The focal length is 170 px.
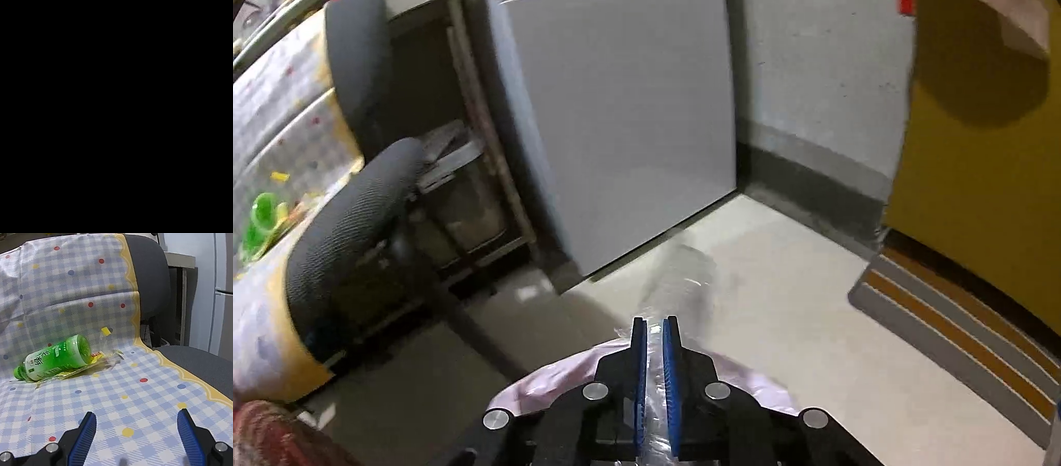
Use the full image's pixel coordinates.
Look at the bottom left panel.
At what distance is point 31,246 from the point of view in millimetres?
354

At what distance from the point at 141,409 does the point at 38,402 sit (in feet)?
0.58

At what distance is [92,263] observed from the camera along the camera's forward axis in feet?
1.30

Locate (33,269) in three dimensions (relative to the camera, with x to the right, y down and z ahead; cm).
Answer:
(-20.9, -20.3, 35.0)

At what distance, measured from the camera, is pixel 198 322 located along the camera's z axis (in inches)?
25.47

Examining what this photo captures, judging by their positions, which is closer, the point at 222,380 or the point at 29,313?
the point at 222,380

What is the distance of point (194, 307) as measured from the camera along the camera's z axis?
25.59 inches

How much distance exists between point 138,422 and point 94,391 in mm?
109

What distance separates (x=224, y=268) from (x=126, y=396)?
1.732 feet

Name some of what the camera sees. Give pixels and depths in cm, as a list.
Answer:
- chair seat (219,378): 27.3 cm
- green plastic bottle (56,361): 33.9 cm

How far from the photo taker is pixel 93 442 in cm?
17.9

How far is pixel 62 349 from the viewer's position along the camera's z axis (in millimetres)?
334

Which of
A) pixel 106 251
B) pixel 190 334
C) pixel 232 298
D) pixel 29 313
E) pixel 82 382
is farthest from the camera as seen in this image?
pixel 190 334

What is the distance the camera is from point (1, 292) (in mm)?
339

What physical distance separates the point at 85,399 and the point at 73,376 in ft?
0.31

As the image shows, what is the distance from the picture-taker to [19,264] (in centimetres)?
34.3

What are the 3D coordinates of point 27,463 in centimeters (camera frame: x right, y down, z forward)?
(-4.8, 5.5, 6.3)

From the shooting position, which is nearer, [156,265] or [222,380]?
[222,380]
